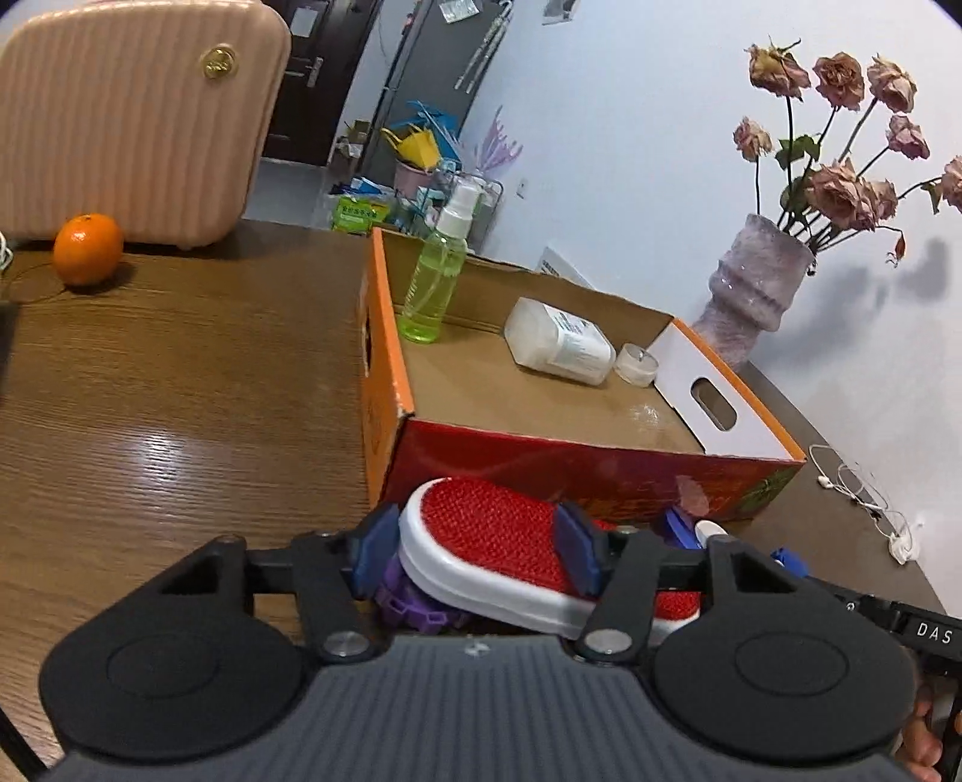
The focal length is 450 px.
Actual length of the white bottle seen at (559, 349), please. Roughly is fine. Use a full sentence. Taking its longest dimension, the white bottle seen at (559, 349) measures about 101 mm.
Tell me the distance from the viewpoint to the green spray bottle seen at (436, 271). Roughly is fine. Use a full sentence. Measured from the camera, the green spray bottle seen at (436, 271) is 315 mm away.
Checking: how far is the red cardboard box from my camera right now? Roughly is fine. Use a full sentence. The red cardboard box appears at a camera distance of 204 mm.
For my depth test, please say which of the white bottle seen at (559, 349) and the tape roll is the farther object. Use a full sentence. In terms of distance to the camera, between the white bottle seen at (559, 349) and the tape roll the larger belongs to the tape roll.
